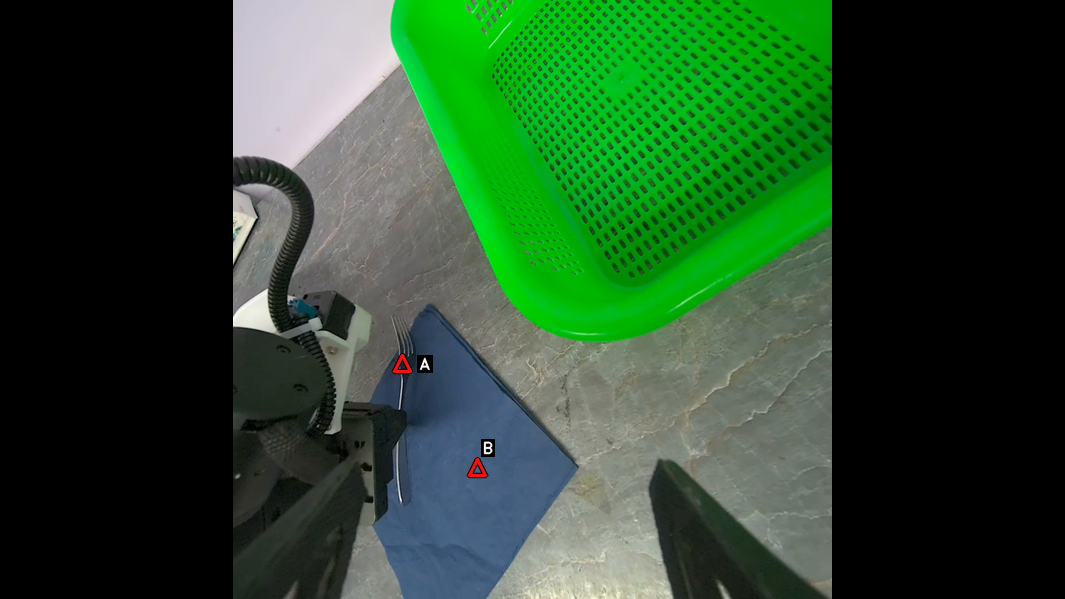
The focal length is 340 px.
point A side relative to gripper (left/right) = Left.
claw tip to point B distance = 211 mm.
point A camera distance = 354 mm.
